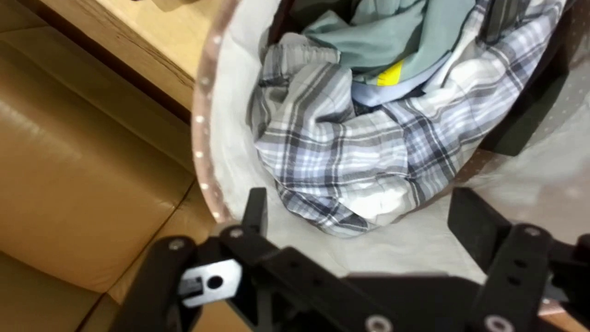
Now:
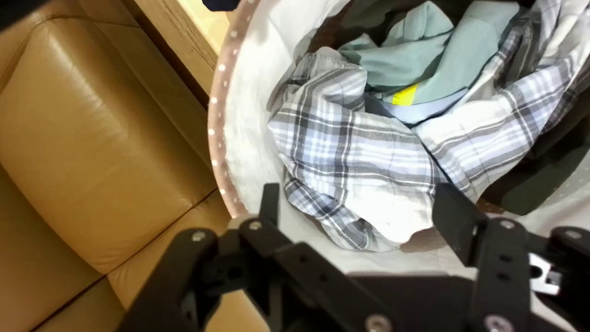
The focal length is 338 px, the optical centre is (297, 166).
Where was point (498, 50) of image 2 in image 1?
[476, 4]
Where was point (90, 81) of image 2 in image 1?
[16, 106]
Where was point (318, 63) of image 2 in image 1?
[287, 55]
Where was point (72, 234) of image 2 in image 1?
[56, 266]
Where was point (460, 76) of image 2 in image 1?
[443, 42]
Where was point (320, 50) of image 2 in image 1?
[284, 38]
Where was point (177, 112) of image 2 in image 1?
[126, 112]
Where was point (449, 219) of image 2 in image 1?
on the gripper
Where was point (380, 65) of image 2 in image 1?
[356, 46]
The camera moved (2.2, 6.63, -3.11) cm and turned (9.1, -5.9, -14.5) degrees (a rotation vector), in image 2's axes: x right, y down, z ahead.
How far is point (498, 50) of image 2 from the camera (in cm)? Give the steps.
Match in image 1: (476, 4)
Lens distortion: small
Corrected for the turn = (476, 4) rotated by (-9.1, 5.9, 14.5) degrees = (542, 111)
Shift in y = 111 - 50 = 61 px
Pixels from centre = 111 - 166 = -55 px
Depth = (focal length * move down - pixels from centre * move ahead) / shift = (338 * 6.63 - (-55) * (-3.11)) / 61 = (2240.94 - 171.05) / 61 = 2069.89 / 61 = 33.9 cm
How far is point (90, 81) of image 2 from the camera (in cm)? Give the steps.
Match in image 1: (16, 106)
Lens distortion: small
Corrected for the turn = (16, 106) rotated by (-9.1, 5.9, 14.5) degrees = (92, 105)
Shift in y = 105 - 81 = 24 px
Pixels from centre = 105 - 166 = -61 px
Depth = (focal length * move down - pixels from centre * move ahead) / shift = (338 * 6.63 - (-61) * (-3.11)) / 24 = (2240.94 - 189.71) / 24 = 2051.23 / 24 = 85.5 cm
